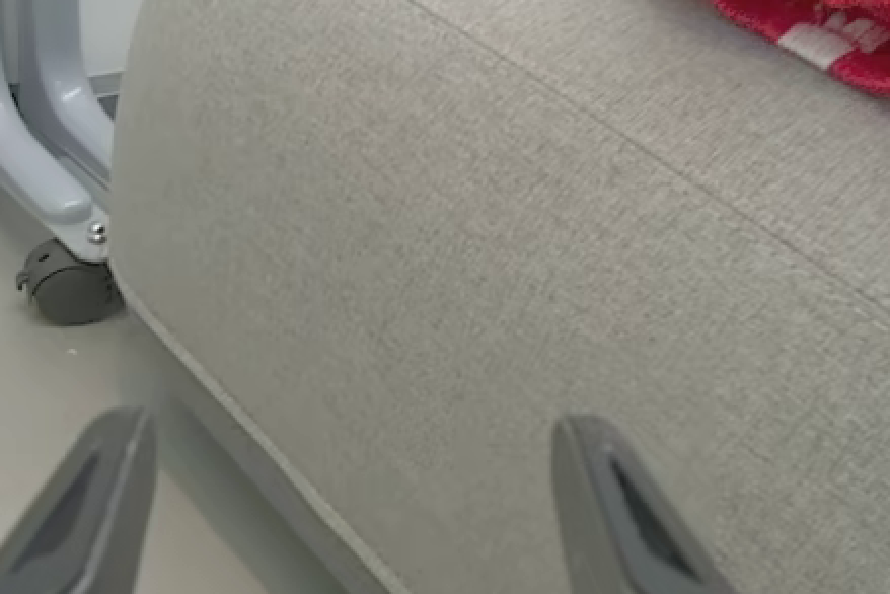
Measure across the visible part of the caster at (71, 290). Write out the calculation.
True size ≈ 6.9 cm
Edges: (23, 267), (115, 311)
Apparent size = √((115 - 23)² + (311 - 267)²) = 102 px
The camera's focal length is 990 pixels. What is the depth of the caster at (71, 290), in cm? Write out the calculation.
Distance from the camera = focal length · true size / apparent size = 990 · 6.9 / 102 = 67.0 cm
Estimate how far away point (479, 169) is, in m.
0.341
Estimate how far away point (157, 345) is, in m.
0.547
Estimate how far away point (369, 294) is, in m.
0.382
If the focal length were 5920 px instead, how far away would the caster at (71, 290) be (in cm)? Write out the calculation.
Distance from the camera = focal length · true size / apparent size = 5920 · 6.9 / 102 = 400.5 cm
